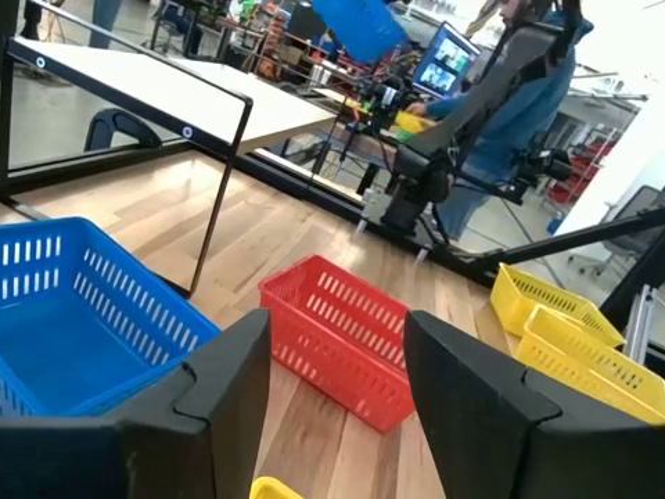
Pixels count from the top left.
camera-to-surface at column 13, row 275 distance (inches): 11.3
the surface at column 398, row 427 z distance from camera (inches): 14.0
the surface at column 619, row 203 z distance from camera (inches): 137.6
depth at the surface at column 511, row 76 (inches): 25.3
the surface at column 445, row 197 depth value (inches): 28.0
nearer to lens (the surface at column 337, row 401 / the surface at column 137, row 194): surface at column 337, row 401
